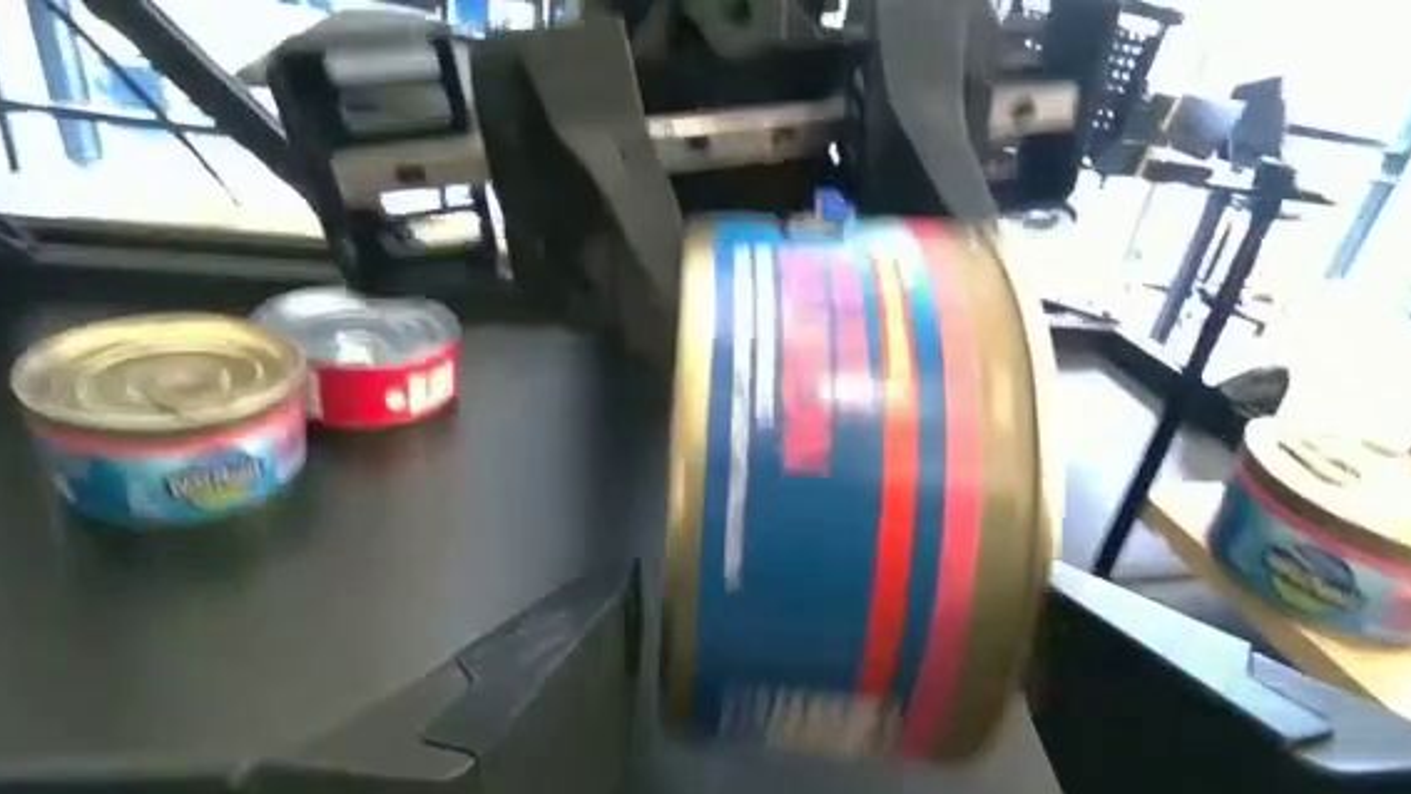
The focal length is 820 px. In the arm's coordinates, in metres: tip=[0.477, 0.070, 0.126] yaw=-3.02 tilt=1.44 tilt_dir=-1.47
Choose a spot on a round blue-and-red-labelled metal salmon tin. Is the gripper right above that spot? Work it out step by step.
Round blue-and-red-labelled metal salmon tin: at (862, 499)
Going straight down, the gripper lands at: (841, 588)
Error right in the picture ≈ -0.002 m
Error up in the picture ≈ -0.011 m (as if seen from straight overhead; perspective puts the point's pixel above the landing spot)
Picture right, in the arm's axes = (cos(yaw), sin(yaw)) = (cos(-3.02), sin(-3.02)) = (-0.993, -0.121)
Picture up, in the arm's axes = (-sin(yaw), cos(yaw)) = (0.121, -0.993)
Move = error right · picture right + error up · picture up = -0.002 · (-0.993, -0.121) + (-0.011) · (0.121, -0.993) = (0.001, 0.011) m
Goal = tip + move = (0.477, 0.070) + (0.001, 0.011) = (0.478, 0.081) m
Distance to move = √(0.001² + 0.011²) = 0.011 m
Lined up (within 0.02 m)? 0.011 < 0.02, so yes
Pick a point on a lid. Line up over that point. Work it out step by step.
Lid: at (155, 372)
Going straight down, the gripper lands at: (841, 588)
Error right in the picture ≈ -0.222 m
Error up in the picture ≈ 0.180 m
Picture right, in the arm's axes = (cos(yaw), sin(yaw)) = (cos(-3.02), sin(-3.02)) = (-0.993, -0.121)
Picture up, in the arm's axes = (-sin(yaw), cos(yaw)) = (0.121, -0.993)
Move = error right · picture right + error up · picture up = -0.222 · (-0.993, -0.121) + 0.180 · (0.121, -0.993) = (0.242, -0.152) m
Goal = tip + move = (0.477, 0.070) + (0.242, -0.152) = (0.719, -0.082) m
Distance to move = √(0.242² + (-0.152)²) = 0.286 m
Lined up before the move (within 0.02 m)? 0.286 ≥ 0.02, so no
